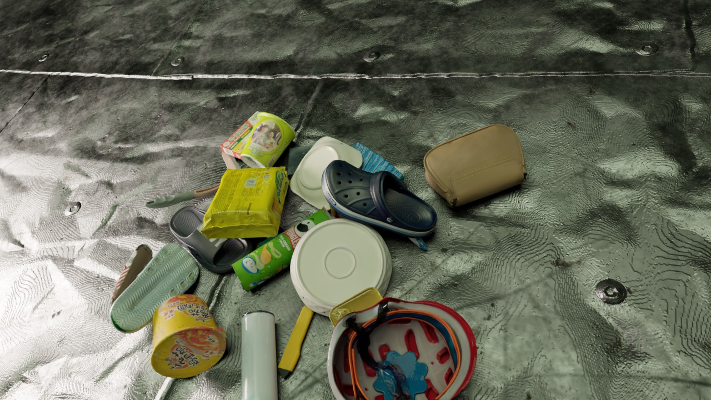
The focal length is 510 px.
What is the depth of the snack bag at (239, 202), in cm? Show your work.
Edge pixels: (202, 234), (285, 167)
Physical span across the line of sight ≈ 23.7 cm
Span in the image = √((285 - 202)² + (234 - 167)²) = 107 px
Depth = focal length · physical span / span in the image = 510 · 23.7 / 107 = 113.0 cm
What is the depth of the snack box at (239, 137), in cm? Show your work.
Edge pixels: (256, 111), (235, 157)
Physical span across the line of sight ≈ 13.8 cm
Span in the image = √((256 - 235)² + (157 - 111)²) = 51 px
Depth = focal length · physical span / span in the image = 510 · 13.8 / 51 = 138.0 cm
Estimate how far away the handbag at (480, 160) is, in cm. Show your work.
Edge pixels: (426, 180), (521, 147)
Physical span across the line of sight ≈ 21.4 cm
Span in the image = √((521 - 426)² + (180 - 147)²) = 101 px
Depth = focal length · physical span / span in the image = 510 · 21.4 / 101 = 108.1 cm
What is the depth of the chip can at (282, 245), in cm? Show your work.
Edge pixels: (238, 278), (333, 217)
Physical span across the line of sight ≈ 24.0 cm
Span in the image = √((333 - 238)² + (278 - 217)²) = 113 px
Depth = focal length · physical span / span in the image = 510 · 24.0 / 113 = 108.3 cm
